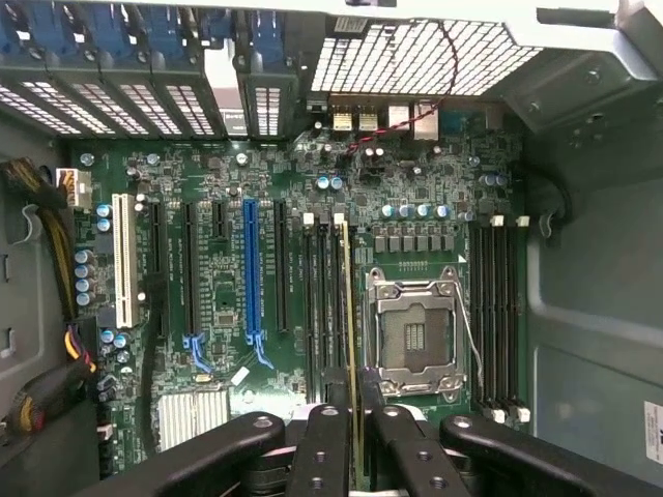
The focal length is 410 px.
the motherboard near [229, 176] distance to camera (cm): 28.2
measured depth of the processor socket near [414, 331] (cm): 30.0
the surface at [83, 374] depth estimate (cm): 21.9
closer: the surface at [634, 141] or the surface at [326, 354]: surface at [634, 141]
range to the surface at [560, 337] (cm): 28.4
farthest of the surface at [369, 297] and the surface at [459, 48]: surface at [369, 297]
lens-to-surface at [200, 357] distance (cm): 27.7
